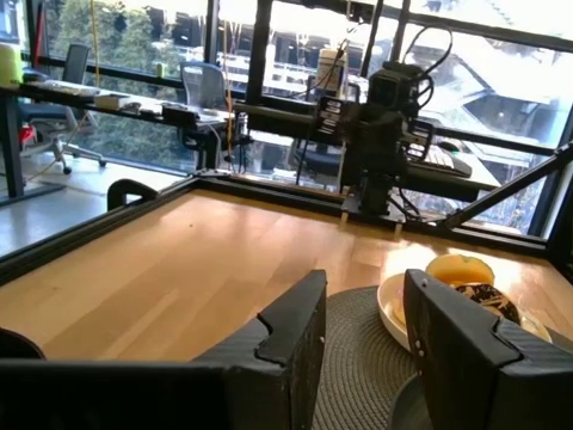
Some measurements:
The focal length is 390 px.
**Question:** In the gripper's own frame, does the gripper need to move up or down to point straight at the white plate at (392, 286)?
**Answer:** Move down.

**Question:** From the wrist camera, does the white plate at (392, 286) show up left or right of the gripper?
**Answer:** Going by the photo, right.

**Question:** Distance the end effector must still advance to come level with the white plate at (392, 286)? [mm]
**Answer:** Around 313 mm to go.

